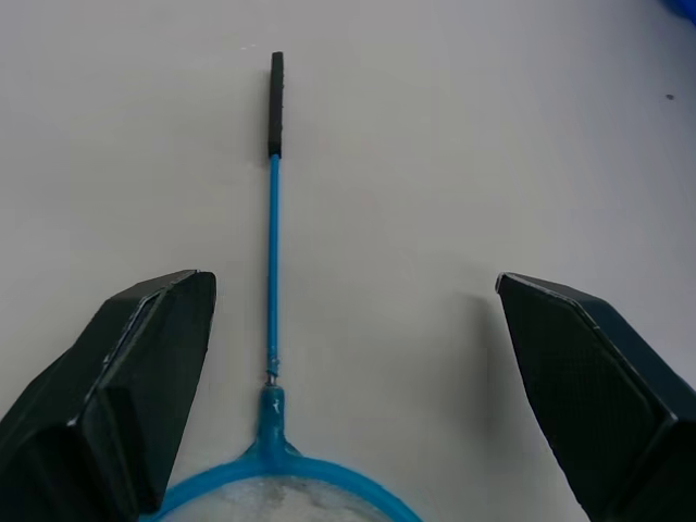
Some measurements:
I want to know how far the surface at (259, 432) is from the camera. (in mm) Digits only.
90
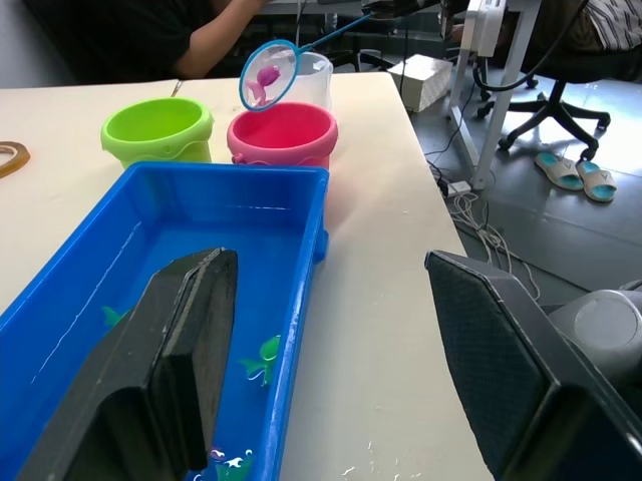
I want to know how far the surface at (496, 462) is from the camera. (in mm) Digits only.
67
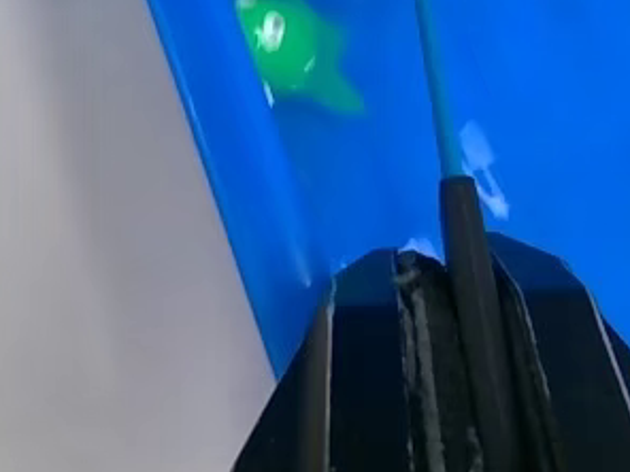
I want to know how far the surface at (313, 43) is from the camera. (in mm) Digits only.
163
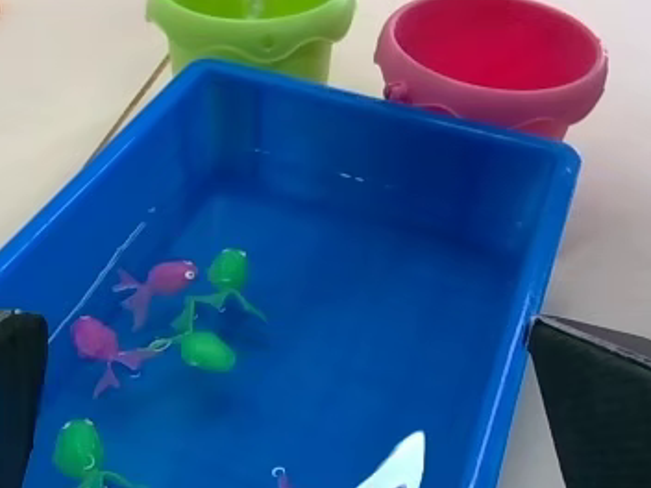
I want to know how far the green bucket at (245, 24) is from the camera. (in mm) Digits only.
364
